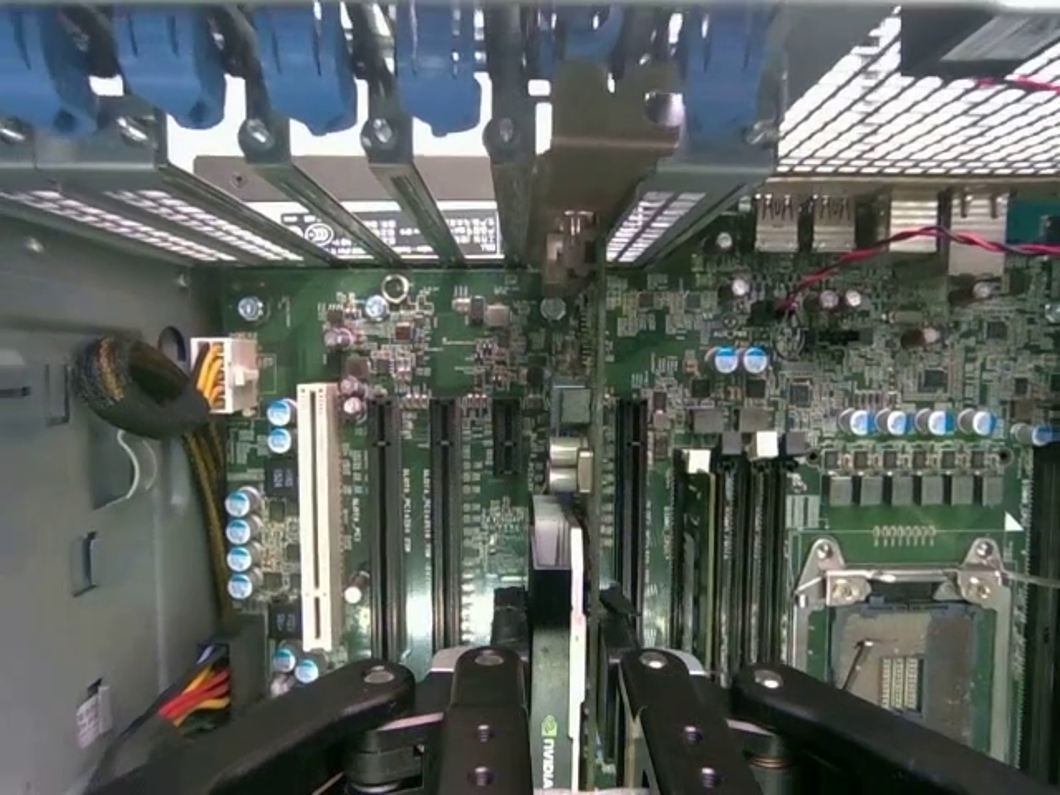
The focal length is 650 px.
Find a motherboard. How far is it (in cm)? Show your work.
Pixel: (804, 489)
Edges: (229, 471), (1031, 508)
Size in the image = √((1031 − 229)² + (508 − 471)²) = 803 px
Physical size ≈ 27.4 cm
Depth = focal length × physical size / size in the image = 650 × 27.4 / 803 = 22.2 cm
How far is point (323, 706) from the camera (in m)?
0.09
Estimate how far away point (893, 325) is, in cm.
21.8
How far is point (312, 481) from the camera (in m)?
0.21
